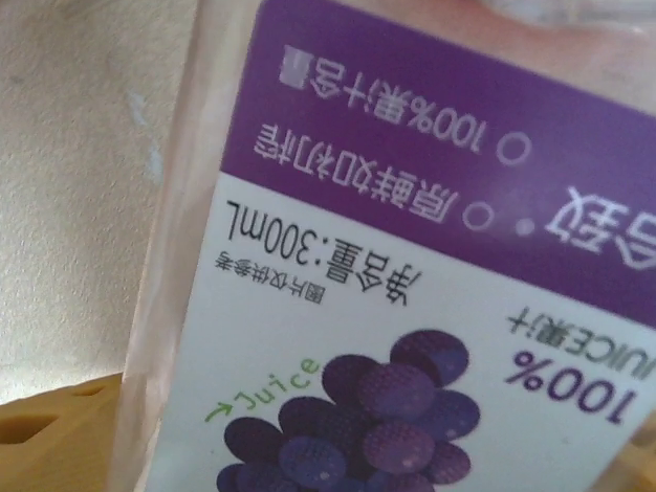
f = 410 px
**Question:** What's the distance to point (277, 330) from the camera position?
**Answer:** About 0.061 m.

**Question:** Can you measure the purple grape-juice label @ (415, 309) to point (334, 82)?
**Answer:** About 0.032 m.

**Question:** Tell me the distance from the viewpoint to point (100, 105).
**Answer:** About 0.080 m.

**Question:** Measure the straight-line distance from point (324, 344) to point (220, 302).
**Answer:** About 0.016 m.

**Question:** What's the camera's distance to point (334, 82)?
**Answer:** About 0.051 m.

